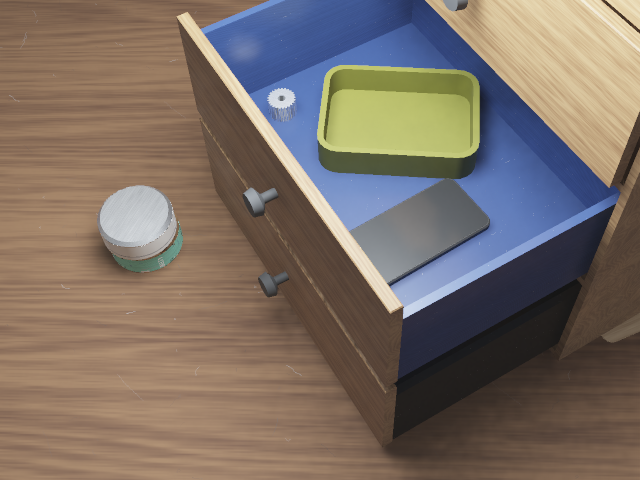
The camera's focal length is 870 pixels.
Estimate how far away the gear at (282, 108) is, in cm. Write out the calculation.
Actual span ~ 3.4 cm
Edge pixels: (282, 88), (282, 120)
Span in the image = 120 - 88 = 32 px
Depth = focal length * actual span / span in the image = 870 * 3.4 / 32 = 92.4 cm
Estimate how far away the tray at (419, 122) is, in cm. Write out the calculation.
Actual span ~ 16.1 cm
Edge pixels: (319, 118), (478, 125)
Span in the image = sqrt((478 - 319)**2 + (125 - 118)**2) = 159 px
Depth = focal length * actual span / span in the image = 870 * 16.1 / 159 = 88.1 cm
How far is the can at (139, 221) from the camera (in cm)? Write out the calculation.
Actual span ~ 8.2 cm
Edge pixels: (101, 234), (172, 211)
Span in the image = sqrt((172 - 101)**2 + (234 - 211)**2) = 75 px
Depth = focal length * actual span / span in the image = 870 * 8.2 / 75 = 95.1 cm
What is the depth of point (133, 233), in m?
0.961
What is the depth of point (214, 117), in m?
0.885
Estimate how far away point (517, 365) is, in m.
0.919
